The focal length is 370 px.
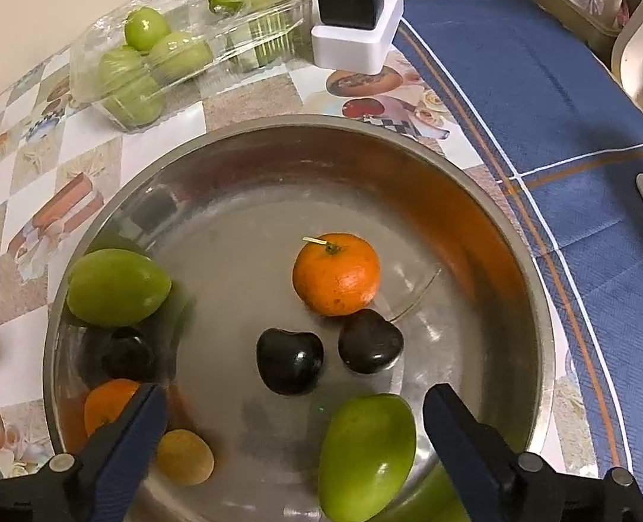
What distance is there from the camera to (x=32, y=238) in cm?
20.9

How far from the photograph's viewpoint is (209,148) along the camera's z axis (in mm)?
176

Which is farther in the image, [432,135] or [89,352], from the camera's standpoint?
[432,135]

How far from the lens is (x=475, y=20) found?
253 millimetres

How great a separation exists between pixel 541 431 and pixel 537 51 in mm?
292

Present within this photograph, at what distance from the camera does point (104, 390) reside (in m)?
0.13

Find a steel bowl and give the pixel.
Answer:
(502, 262)

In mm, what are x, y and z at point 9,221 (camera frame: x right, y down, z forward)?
(-258, -40, 220)

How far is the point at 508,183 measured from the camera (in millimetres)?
186

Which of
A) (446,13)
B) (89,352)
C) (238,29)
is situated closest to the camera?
(89,352)

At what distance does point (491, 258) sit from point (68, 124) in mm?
340

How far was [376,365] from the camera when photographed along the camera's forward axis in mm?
141

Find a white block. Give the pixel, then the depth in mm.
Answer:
(352, 48), 214 mm

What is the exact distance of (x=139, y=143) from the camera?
228 mm

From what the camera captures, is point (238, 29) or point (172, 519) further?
point (238, 29)

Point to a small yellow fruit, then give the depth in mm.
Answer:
[185, 456], 130 mm

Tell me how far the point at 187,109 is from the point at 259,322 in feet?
0.55

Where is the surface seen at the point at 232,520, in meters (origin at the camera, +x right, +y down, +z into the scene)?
(-0.040, 0.120, 0.134)

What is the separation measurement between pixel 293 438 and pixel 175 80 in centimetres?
23.0

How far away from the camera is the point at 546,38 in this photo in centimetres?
24.2
